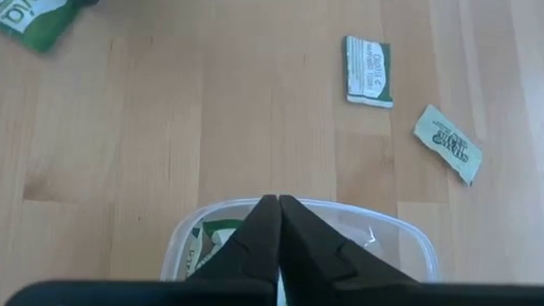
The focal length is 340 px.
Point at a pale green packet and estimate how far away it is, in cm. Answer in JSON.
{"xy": [436, 130], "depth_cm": 26.7}
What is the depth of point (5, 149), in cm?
18.6
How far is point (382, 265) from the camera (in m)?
0.063
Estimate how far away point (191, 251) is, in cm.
16.6
